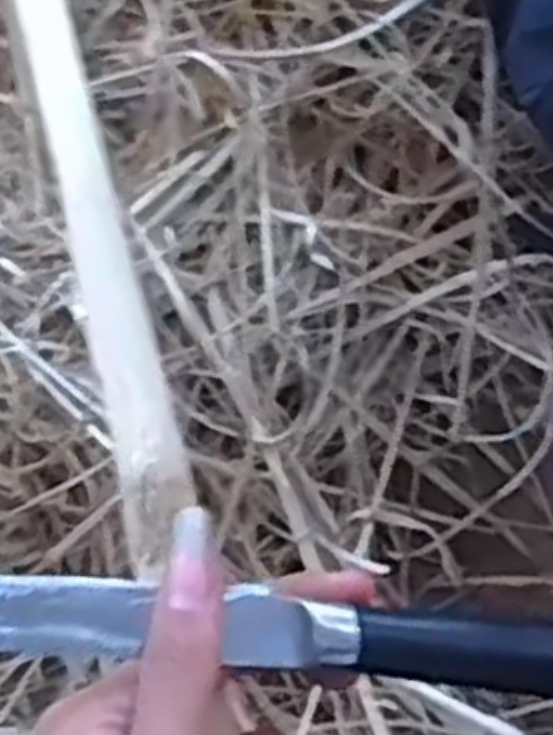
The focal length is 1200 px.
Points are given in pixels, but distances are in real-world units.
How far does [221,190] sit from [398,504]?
199 mm

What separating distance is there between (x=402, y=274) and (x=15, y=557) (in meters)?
0.262

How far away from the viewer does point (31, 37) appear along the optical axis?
0.403m

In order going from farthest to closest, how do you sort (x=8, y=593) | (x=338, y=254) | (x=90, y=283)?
(x=338, y=254), (x=90, y=283), (x=8, y=593)

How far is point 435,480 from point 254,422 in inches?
4.40

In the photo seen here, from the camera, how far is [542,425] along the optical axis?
0.679 meters

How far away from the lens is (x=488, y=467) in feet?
2.308

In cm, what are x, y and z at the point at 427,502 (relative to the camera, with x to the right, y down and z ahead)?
(8.5, 7.5, 68.9)

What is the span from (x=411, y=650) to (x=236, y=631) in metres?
0.049

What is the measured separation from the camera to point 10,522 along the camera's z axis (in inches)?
25.40

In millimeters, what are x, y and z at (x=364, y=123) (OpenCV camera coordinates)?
(49, -137, 662)

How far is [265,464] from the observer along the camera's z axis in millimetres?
650

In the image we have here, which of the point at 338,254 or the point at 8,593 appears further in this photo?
the point at 338,254

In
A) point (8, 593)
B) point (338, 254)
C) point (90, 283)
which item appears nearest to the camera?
point (8, 593)

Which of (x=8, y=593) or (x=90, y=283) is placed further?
(x=90, y=283)

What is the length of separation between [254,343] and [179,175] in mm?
101

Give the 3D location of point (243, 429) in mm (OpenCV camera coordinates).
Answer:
(-18, 33, 654)

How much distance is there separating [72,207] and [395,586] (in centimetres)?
36.7

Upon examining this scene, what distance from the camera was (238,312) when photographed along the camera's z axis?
0.659 metres

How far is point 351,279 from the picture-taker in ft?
2.177

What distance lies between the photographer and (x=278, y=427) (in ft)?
2.180

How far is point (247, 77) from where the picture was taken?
66.4 centimetres
